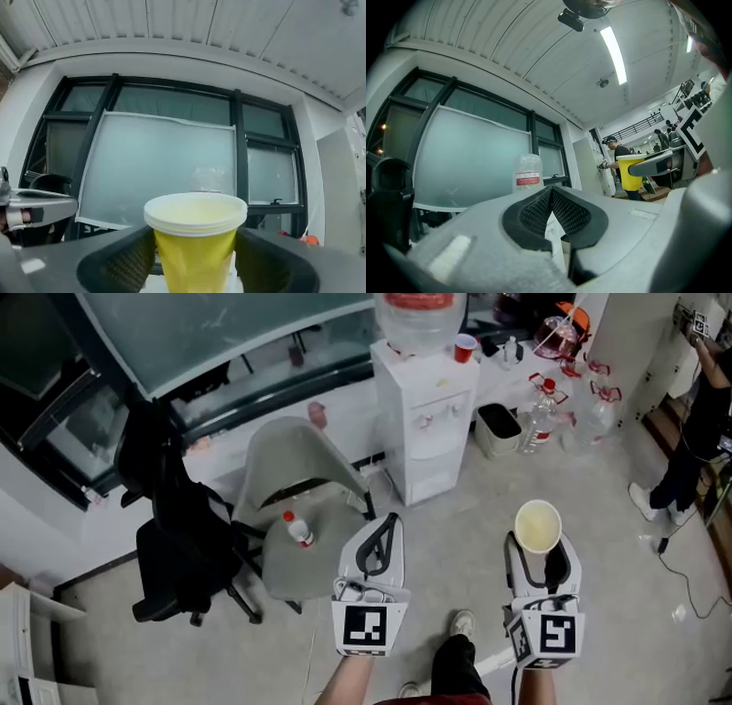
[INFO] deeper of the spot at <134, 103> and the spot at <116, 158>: The spot at <134, 103>.
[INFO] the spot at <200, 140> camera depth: 155 cm.
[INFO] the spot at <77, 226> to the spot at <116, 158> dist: 84 cm.
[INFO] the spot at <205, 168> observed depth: 75 cm.
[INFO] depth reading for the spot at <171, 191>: 131 cm.
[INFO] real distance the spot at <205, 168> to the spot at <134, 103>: 146 cm.
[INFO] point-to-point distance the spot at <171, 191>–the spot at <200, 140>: 65 cm.
